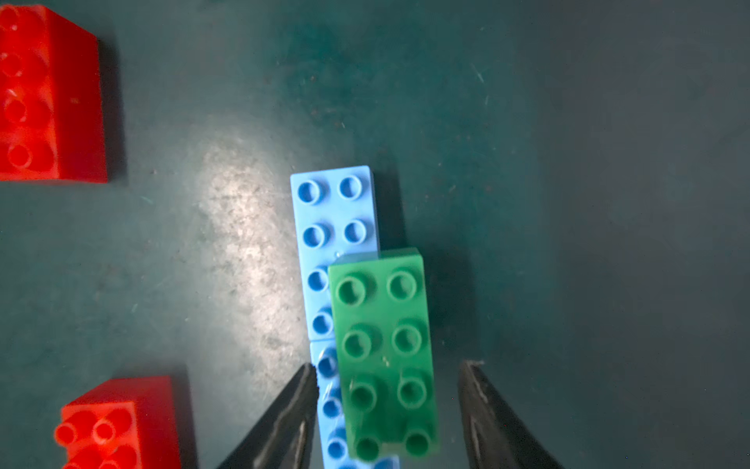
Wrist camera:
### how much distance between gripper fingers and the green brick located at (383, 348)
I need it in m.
roughly 0.016 meters

